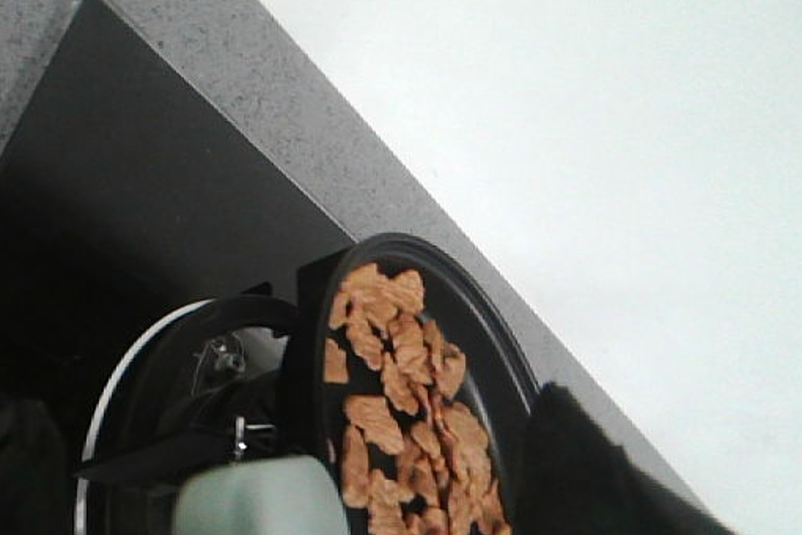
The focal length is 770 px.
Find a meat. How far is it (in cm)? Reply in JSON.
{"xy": [367, 411], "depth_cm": 25.5}
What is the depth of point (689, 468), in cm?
79.1
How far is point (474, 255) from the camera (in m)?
0.56
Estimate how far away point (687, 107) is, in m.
0.44
